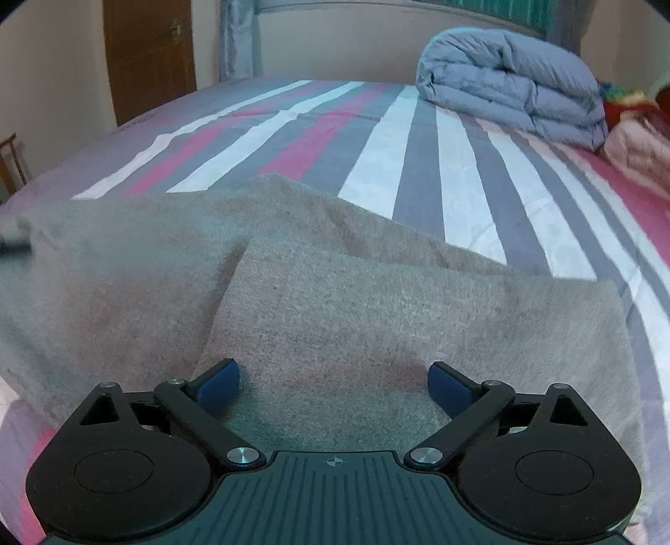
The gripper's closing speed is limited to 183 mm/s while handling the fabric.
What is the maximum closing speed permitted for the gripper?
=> 183 mm/s
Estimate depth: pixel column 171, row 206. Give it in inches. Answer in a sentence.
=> The camera is 9.9 inches from pixel column 171, row 206.
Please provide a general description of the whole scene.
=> A grey piece of fabric, which appears to be a garment, lies on a bed with a striped cover, with a dark gripper in front of it. A bluish-grey duvet is folded at the far side of the bed, and a brown door stands in the background.
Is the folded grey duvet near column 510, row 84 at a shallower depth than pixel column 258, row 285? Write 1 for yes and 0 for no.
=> 0
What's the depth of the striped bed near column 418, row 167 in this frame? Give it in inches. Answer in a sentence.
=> The striped bed near column 418, row 167 sits about 13.4 inches away.
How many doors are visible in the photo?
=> There is one door visible.
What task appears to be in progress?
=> Apparently folding a grey garment
